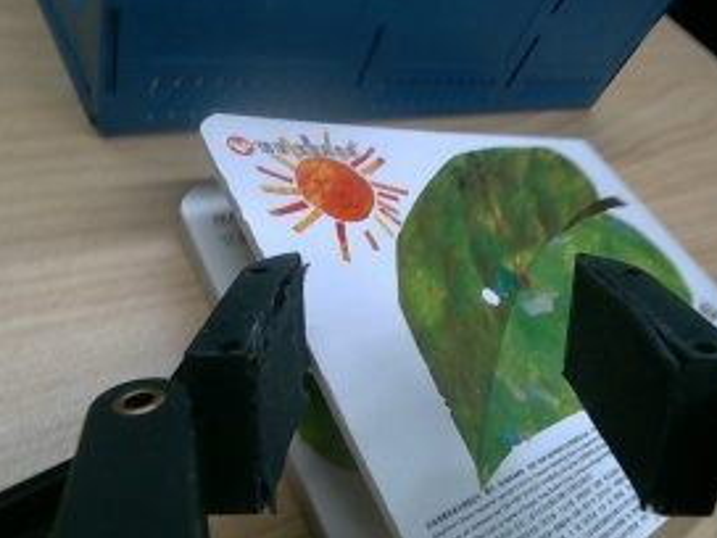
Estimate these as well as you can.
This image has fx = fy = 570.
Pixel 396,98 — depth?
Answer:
It's 22.2 cm away.
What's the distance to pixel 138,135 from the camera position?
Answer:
It's about 17.5 cm away.
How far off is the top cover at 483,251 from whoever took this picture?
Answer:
Depth: 16.7 cm.
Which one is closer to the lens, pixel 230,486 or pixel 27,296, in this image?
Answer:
Going with pixel 230,486.
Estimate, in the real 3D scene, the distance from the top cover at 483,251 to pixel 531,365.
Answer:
Around 3.7 cm, point to point.
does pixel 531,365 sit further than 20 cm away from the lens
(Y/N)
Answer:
N
